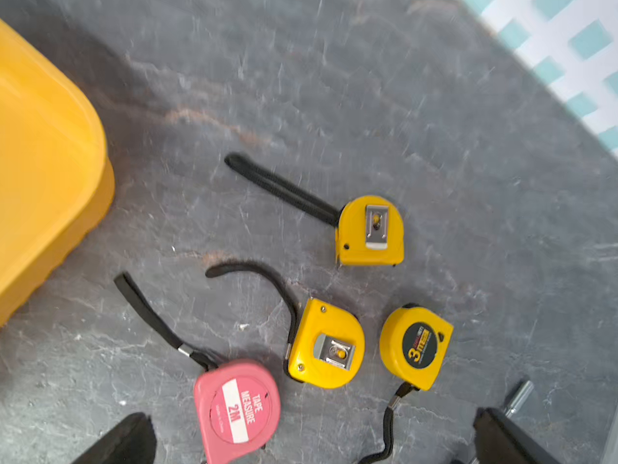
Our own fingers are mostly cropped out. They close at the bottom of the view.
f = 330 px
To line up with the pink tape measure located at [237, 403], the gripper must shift left.
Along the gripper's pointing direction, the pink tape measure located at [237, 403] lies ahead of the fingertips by 10.5 cm.
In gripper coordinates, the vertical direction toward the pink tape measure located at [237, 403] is down.
